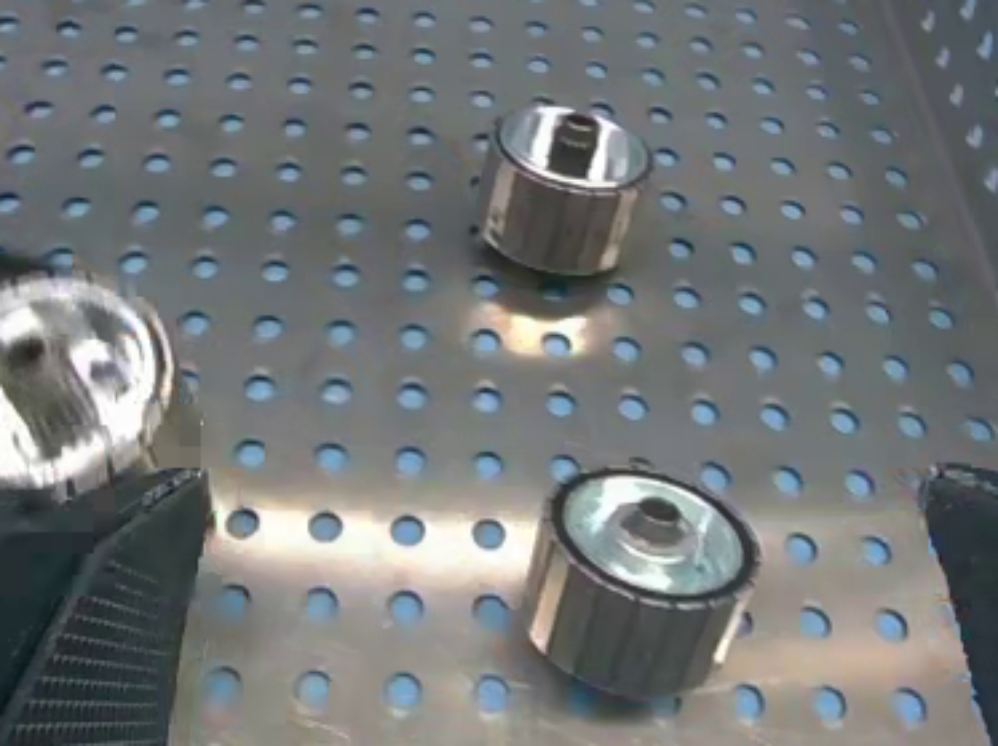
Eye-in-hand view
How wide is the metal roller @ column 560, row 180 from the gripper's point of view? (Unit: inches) 1.4 in
